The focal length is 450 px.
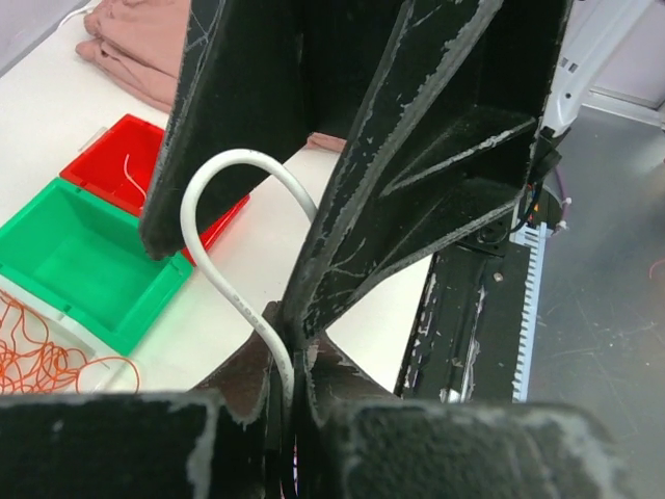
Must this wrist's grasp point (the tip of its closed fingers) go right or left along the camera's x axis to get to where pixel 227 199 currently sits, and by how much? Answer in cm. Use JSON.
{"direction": "left", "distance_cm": 1.8}

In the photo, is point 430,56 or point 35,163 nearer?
point 430,56

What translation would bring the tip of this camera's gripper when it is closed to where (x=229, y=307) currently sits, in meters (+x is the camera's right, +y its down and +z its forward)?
(-0.105, 0.047, 0.358)

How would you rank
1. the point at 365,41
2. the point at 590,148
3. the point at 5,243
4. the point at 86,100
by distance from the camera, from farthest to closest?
the point at 590,148, the point at 86,100, the point at 5,243, the point at 365,41

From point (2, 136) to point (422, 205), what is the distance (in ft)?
2.285

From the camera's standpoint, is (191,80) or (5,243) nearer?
(191,80)

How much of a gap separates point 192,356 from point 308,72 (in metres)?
0.392

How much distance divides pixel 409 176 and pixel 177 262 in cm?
41.9

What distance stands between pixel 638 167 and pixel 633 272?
0.197 m

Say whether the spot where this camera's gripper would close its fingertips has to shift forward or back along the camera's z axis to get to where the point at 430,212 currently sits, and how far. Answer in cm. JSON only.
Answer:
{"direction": "back", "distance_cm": 2.4}

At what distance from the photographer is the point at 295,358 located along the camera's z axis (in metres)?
0.095

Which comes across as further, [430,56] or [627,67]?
[627,67]

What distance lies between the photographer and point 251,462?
50mm

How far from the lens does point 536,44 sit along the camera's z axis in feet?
0.355

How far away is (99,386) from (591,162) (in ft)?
2.365

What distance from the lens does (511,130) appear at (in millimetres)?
118

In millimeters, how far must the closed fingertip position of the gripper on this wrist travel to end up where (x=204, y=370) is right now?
357

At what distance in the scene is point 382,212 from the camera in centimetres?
10.2

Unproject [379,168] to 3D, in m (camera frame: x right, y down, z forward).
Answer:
(0.009, -0.016, 0.090)

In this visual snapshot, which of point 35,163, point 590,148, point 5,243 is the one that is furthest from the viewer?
point 590,148

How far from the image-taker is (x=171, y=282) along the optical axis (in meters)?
0.475

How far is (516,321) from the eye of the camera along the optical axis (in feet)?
1.773

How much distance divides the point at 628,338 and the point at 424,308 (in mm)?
239

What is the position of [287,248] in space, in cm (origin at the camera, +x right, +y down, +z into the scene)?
(-5.7, -0.1, 55.6)

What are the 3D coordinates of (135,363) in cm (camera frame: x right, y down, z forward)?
(-21.0, 12.1, 46.0)

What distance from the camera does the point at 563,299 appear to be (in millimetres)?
566

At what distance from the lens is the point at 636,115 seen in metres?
0.762
